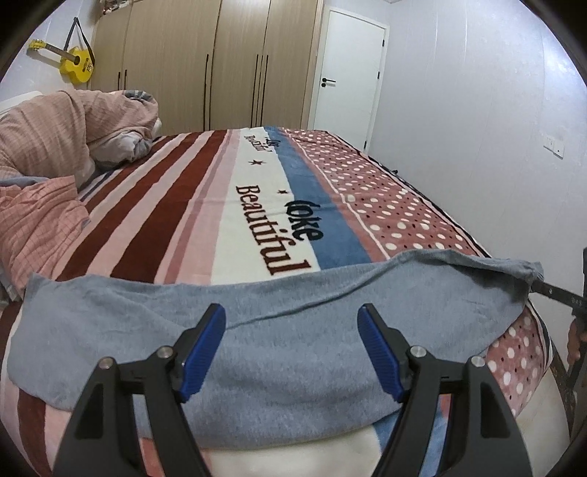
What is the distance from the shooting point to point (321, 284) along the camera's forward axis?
0.844 ft

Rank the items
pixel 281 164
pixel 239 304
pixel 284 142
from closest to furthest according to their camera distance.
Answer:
1. pixel 239 304
2. pixel 281 164
3. pixel 284 142

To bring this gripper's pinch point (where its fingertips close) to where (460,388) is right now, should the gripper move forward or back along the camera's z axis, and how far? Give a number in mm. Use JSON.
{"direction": "back", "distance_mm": 76}

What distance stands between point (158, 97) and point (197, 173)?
161.8cm

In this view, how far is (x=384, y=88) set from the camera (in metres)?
2.098

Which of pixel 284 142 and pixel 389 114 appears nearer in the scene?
pixel 284 142

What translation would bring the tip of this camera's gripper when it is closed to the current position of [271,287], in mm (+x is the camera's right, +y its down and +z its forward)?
(-23, 10, 121)

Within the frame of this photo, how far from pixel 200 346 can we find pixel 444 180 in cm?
213.4

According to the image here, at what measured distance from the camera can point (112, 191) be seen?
1.544ft

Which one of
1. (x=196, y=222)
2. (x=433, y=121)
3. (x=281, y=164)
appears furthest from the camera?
(x=433, y=121)

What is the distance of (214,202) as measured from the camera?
1.379ft

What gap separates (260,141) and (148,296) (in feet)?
2.707

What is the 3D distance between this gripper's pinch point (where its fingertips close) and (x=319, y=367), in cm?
7.2

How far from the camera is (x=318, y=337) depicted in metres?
0.204

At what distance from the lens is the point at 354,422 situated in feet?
0.445

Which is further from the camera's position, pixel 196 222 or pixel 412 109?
pixel 412 109

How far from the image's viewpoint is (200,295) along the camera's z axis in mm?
230

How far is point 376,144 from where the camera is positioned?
2533 mm

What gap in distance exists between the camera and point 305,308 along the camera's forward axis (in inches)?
9.23

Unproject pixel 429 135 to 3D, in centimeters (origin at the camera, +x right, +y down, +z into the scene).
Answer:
(130.3, -105.8, 165.8)

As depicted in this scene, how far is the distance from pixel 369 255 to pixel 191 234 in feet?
0.910

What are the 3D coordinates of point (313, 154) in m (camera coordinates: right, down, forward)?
(0.078, -0.340, 0.774)

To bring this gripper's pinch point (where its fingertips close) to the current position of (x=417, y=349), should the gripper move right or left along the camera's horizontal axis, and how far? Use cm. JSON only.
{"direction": "right", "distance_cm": 4.9}

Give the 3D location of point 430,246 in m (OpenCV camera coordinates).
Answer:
(0.251, -0.002, 0.354)

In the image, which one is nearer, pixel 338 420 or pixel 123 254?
pixel 338 420

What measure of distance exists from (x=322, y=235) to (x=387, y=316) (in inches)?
6.75

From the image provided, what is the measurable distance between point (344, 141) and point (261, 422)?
3.828ft
